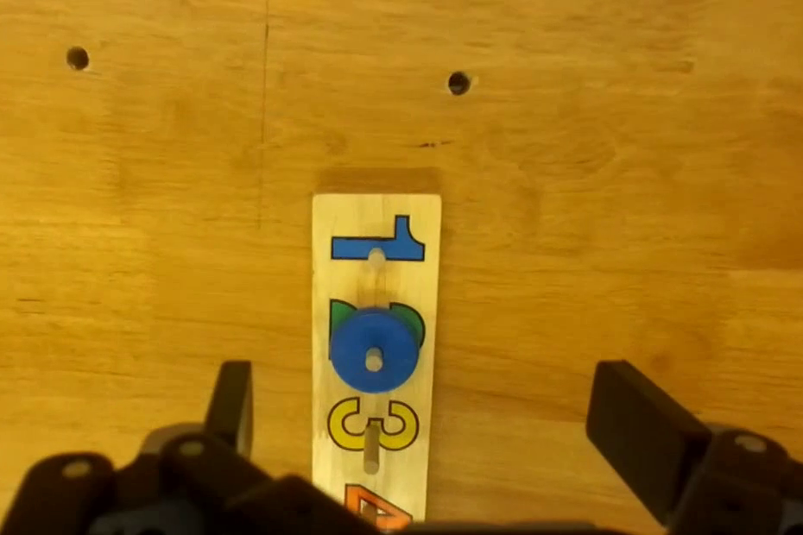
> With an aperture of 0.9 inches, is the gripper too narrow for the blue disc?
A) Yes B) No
A
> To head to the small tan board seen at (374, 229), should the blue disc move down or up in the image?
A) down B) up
B
